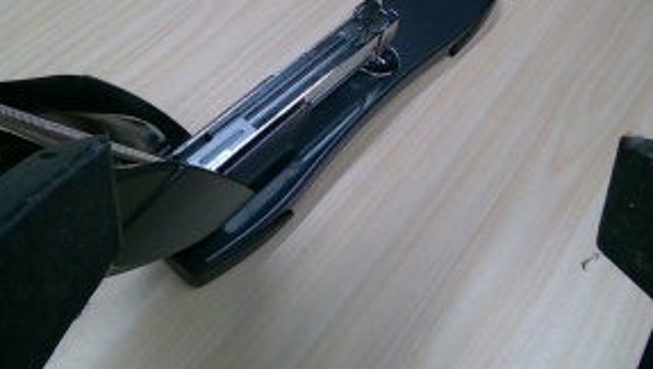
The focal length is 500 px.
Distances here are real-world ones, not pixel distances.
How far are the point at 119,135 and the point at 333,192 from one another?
102 millimetres

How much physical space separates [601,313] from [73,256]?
0.210 m

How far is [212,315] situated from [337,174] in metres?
0.082

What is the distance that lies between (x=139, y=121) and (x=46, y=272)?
0.100 meters

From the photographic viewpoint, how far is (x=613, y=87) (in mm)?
272

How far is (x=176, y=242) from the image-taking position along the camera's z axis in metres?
0.159

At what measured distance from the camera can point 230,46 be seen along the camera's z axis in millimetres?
262

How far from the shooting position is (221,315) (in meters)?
0.198

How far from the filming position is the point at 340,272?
0.689ft

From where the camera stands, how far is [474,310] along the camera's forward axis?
207mm

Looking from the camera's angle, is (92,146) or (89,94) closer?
(92,146)

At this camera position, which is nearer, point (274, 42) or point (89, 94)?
point (89, 94)

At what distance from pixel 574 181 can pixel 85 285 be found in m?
0.228

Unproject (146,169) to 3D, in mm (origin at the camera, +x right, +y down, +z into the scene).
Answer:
(-39, -3, 106)

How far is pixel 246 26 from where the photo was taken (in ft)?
0.887

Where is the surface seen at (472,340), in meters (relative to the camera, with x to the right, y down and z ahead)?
(0.058, 0.062, 0.202)

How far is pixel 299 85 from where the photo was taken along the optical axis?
0.201 metres

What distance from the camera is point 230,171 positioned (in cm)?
18.2

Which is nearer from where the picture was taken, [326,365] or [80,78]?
[80,78]

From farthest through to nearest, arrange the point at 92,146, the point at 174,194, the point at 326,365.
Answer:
the point at 326,365 → the point at 174,194 → the point at 92,146

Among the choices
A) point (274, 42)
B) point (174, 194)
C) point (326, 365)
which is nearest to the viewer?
point (174, 194)

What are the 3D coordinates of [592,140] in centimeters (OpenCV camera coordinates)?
(13.8, -2.3, 25.4)

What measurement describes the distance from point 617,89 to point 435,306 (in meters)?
0.169
